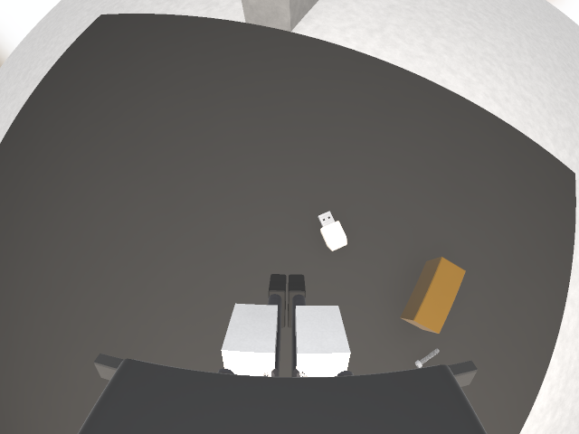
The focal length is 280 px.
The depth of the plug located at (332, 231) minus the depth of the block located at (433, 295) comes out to 1.8 in.
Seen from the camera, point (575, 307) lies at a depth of 35.4 in.
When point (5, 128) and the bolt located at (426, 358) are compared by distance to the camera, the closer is the bolt located at (426, 358).
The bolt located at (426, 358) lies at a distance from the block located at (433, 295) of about 2.7 in.
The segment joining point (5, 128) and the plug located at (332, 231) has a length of 111.6 in.
